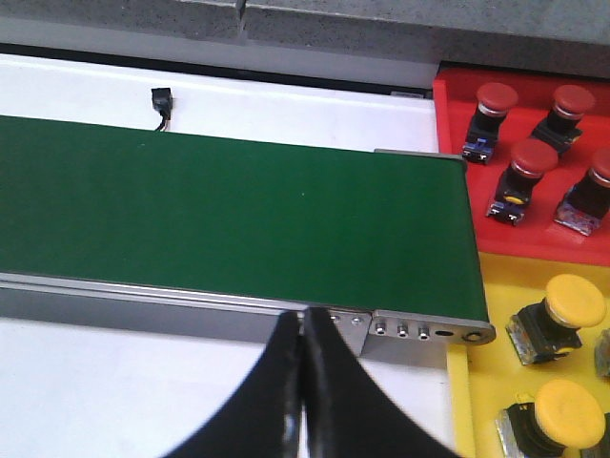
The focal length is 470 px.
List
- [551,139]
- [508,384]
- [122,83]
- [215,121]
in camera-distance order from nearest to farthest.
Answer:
[508,384] < [551,139] < [215,121] < [122,83]

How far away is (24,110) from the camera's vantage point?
0.52 metres

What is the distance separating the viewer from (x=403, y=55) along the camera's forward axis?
1.692ft

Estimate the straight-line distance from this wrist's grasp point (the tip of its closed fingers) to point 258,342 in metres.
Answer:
0.26

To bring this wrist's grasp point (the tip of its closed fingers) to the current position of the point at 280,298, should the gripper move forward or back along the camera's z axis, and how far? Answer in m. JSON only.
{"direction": "forward", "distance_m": 0.194}

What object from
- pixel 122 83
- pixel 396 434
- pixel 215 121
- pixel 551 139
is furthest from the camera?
pixel 122 83

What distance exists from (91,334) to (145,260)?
9.1cm

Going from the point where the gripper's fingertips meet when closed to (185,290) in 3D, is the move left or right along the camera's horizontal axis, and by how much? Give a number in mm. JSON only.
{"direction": "left", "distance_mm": 80}

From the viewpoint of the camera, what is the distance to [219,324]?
13.41 inches

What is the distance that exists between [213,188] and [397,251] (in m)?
0.15

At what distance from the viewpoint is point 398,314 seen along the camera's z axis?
1.000 feet

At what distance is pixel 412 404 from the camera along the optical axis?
0.34m

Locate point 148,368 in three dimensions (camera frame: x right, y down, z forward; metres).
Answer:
(-0.114, 0.111, 0.349)

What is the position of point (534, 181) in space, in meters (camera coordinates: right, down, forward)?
(0.197, -0.031, 0.401)

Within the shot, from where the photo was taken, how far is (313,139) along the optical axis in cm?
50.9

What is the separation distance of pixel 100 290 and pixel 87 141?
0.461 feet

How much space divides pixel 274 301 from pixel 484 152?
287 mm

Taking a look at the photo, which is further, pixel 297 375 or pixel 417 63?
pixel 417 63

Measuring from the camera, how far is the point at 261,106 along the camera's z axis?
21.24 inches

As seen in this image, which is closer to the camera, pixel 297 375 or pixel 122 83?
pixel 297 375

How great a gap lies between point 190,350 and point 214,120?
0.27m

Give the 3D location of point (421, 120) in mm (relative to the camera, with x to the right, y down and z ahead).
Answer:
(136, -110, 534)

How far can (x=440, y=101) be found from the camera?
51.1cm

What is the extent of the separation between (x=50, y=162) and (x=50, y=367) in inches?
6.18

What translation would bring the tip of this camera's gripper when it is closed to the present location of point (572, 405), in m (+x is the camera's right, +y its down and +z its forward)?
(0.149, 0.073, 0.150)

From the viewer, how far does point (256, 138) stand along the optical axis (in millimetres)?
507
